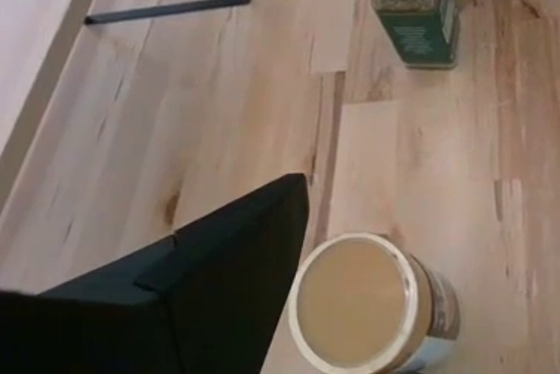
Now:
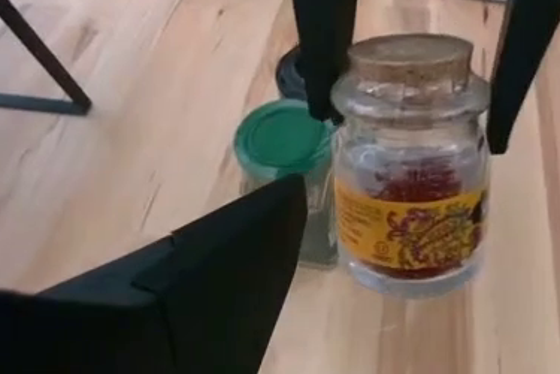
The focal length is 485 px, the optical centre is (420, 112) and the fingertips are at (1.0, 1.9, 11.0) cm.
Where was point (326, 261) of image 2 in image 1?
[447, 59]
